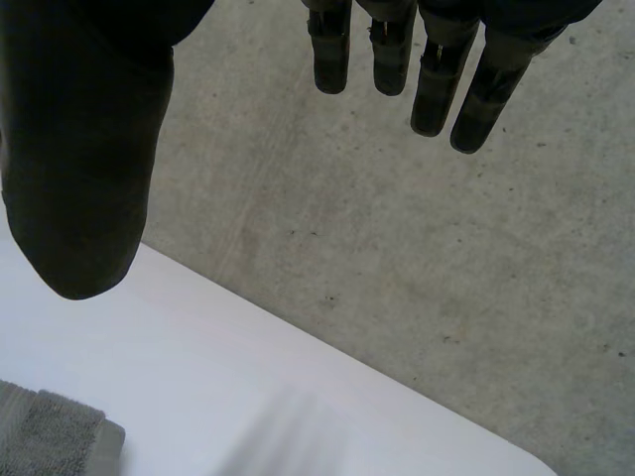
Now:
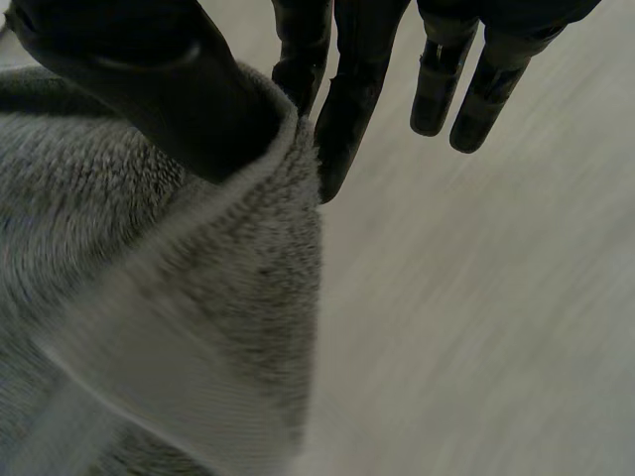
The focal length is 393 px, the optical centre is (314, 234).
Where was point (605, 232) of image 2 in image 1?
[615, 64]
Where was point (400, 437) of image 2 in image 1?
[481, 289]
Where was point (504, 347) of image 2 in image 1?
[548, 191]
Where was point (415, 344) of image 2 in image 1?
[473, 213]
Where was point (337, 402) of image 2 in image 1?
[423, 279]
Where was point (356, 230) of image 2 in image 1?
[395, 136]
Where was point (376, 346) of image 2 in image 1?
[441, 225]
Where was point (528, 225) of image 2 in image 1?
[543, 81]
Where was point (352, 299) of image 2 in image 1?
[410, 195]
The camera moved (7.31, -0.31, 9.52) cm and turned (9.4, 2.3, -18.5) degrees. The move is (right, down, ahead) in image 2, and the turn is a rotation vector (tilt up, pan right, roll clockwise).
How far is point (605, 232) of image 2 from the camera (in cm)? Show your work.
Match in image 1: (615, 64)
Lens distortion: small
With the camera's turn undone = (615, 64) rotated by (-9.4, -2.3, 18.5) degrees = (607, 232)
Shift in x = 607 - 605 = 2 px, too small to triangulate
Depth ≈ 49.8 cm
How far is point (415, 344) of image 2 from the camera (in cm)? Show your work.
Match in image 1: (473, 213)
Lens distortion: small
With the camera's turn undone = (473, 213) rotated by (-9.4, -2.3, 18.5) degrees = (446, 326)
Shift in x = 446 - 415 = 31 px
Pixels from centre = 446 - 314 = 132 px
Depth = (focal length × move right - pixels from centre × move ahead) / shift = (393 × 7.31 - 132 × 9.52) / 31 = (2872.83 - 1256.64) / 31 = 1616.19 / 31 = 52.1 cm
